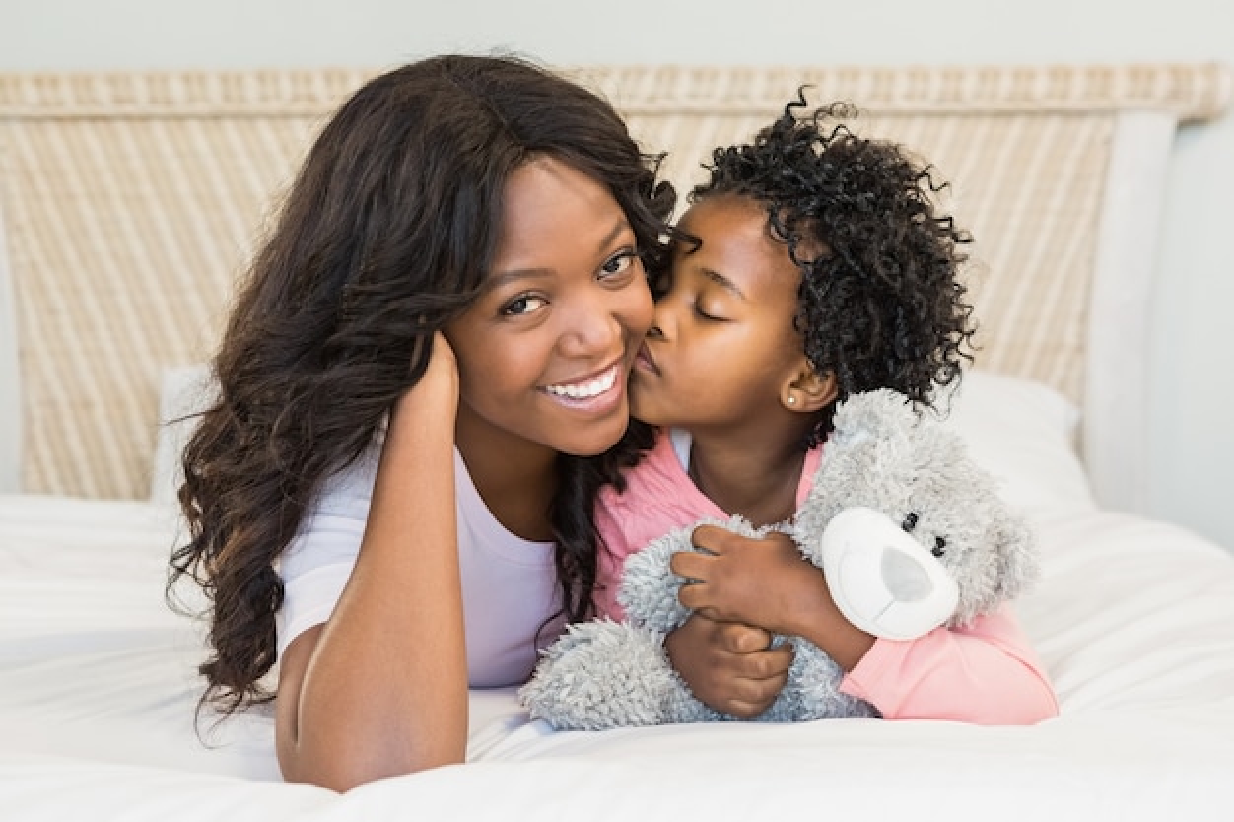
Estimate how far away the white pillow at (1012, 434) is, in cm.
235.7
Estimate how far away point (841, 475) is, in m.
1.212
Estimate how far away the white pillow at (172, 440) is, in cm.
248.2
